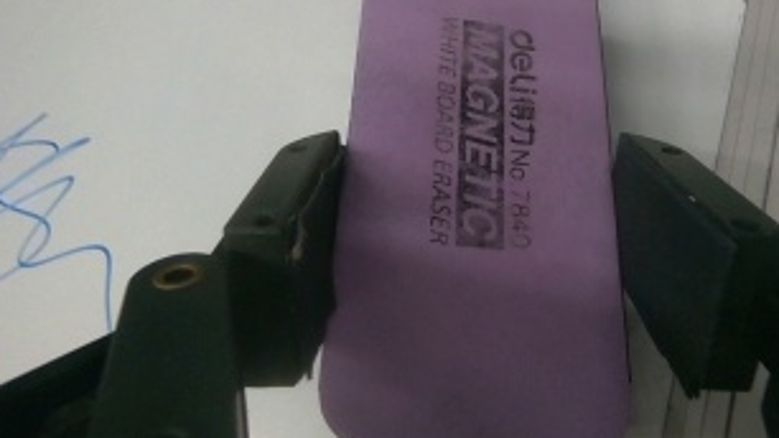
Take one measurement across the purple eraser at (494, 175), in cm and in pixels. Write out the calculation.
Real size ≈ 4.4 cm
Endpoints: (348, 173), (610, 178)
Size in pixels = √((610 − 348)² + (178 − 173)²) = 262 px
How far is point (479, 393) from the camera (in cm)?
8.1
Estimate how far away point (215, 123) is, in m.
0.19
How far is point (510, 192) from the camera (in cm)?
9.1
